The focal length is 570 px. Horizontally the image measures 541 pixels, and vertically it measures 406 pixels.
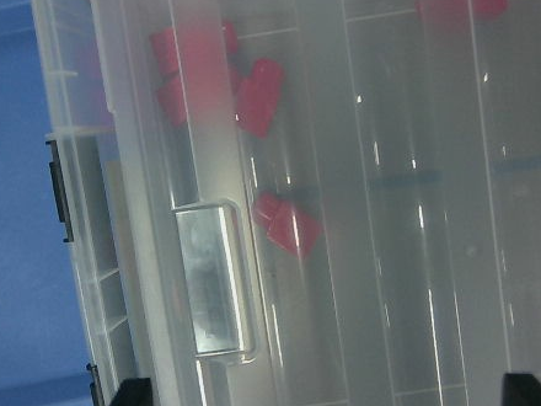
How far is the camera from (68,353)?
1.571 ft

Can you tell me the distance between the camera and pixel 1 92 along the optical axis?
1.485 ft

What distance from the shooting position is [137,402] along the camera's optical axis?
13.4cm

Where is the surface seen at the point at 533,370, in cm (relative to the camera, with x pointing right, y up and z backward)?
(15.9, -10.1, -34.6)

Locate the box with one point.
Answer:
(65, 71)

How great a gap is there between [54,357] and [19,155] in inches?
6.63

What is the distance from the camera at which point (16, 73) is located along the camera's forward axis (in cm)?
45.0

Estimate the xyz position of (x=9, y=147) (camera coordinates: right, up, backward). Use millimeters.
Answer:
(-209, 45, -458)

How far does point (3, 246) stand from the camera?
1.536 ft

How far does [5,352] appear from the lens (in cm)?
48.0

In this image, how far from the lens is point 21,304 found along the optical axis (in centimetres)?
47.4

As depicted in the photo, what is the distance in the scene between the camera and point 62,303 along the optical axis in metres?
0.472
